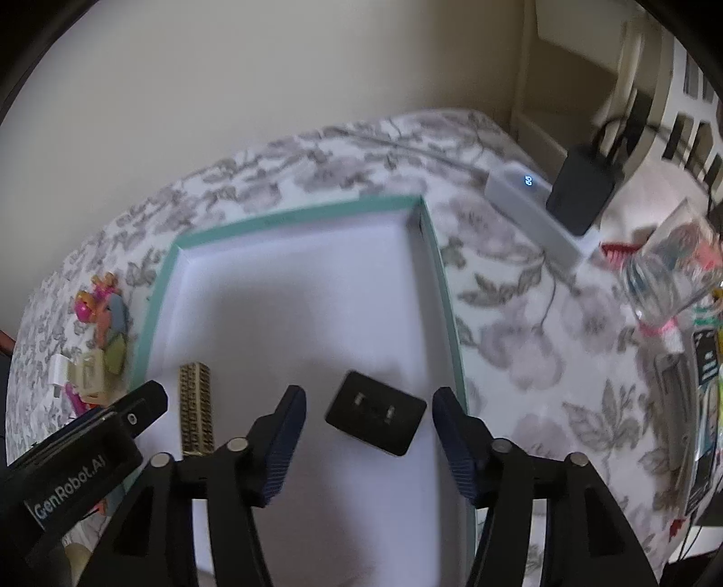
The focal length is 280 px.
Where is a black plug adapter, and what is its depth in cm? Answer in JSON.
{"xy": [583, 188], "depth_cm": 13.6}
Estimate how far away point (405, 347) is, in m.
0.176
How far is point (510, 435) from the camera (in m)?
0.145
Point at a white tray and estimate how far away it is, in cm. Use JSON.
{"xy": [305, 296], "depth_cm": 20.0}
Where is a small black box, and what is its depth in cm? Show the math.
Location: (370, 410)
Edges: (336, 394), (416, 431)
Apparent span = √((416 - 336)² + (431 - 394)²) = 88 px
Real span ≈ 3.7 cm
Depth = focal length · real span / apparent span = 280 · 3.7 / 88 = 11.8 cm
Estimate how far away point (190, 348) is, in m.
0.193
